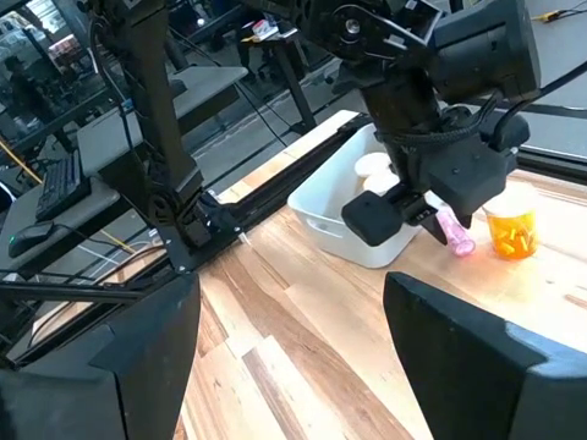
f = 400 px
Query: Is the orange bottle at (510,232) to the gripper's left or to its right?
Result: right
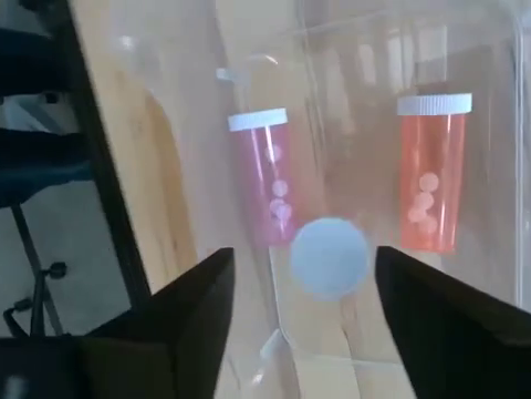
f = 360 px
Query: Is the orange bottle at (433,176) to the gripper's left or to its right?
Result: right
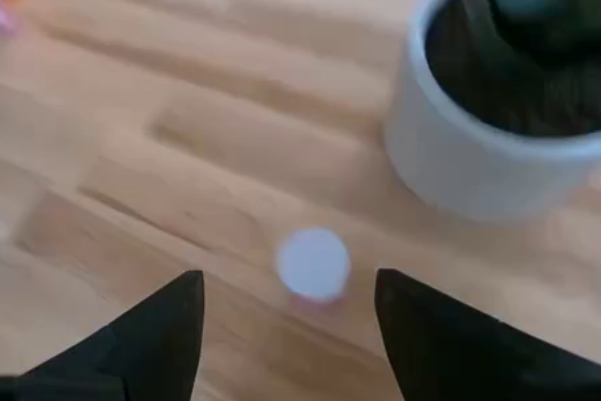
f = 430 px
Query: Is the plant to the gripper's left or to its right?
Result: right
